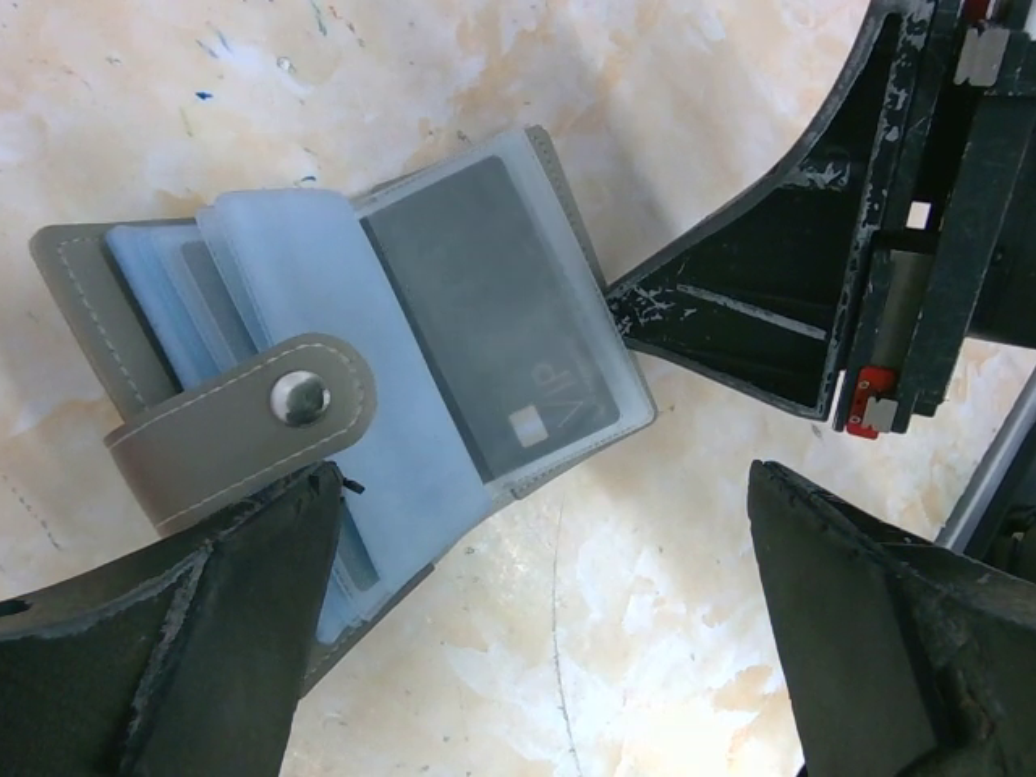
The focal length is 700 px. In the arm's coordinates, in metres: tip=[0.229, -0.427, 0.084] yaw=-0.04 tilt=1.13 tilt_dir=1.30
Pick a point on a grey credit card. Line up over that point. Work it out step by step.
Grey credit card: at (457, 242)
Where the gripper would land: (473, 489)
Offset right in the picture ≈ -0.006 m
Offset up in the picture ≈ 0.070 m
Picture right, in the arm's axes = (cos(yaw), sin(yaw)) = (cos(-0.04), sin(-0.04)) = (0.999, -0.040)
Picture up, in the arm's axes = (-sin(yaw), cos(yaw)) = (0.040, 0.999)
Move = offset right * picture right + offset up * picture up = -0.006 * (0.999, -0.040) + 0.070 * (0.040, 0.999) = (-0.003, 0.070) m
Goal = tip + move = (0.229, -0.427) + (-0.003, 0.070) = (0.226, -0.357) m
Distance to move = sqrt((-0.003)^2 + 0.070^2) = 0.070 m
Lined up before the move (within 0.02 m)? 0.070 >= 0.02, so no
